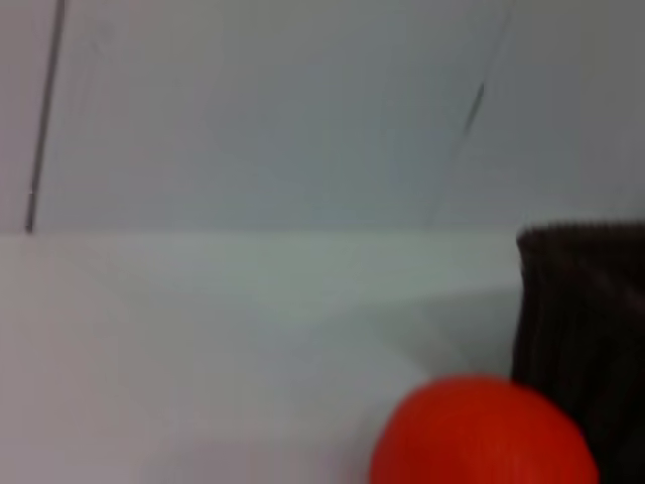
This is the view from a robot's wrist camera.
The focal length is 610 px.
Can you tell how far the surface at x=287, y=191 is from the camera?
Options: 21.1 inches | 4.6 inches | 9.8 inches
21.1 inches
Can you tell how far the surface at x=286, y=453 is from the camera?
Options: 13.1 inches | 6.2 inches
13.1 inches
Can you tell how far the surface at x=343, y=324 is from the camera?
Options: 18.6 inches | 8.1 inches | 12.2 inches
18.6 inches
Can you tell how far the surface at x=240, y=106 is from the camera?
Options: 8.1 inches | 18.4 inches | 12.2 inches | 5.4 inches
18.4 inches
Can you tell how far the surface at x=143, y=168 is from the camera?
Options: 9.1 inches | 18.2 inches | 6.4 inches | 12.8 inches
18.2 inches
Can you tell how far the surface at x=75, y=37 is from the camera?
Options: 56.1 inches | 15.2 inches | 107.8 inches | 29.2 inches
15.2 inches
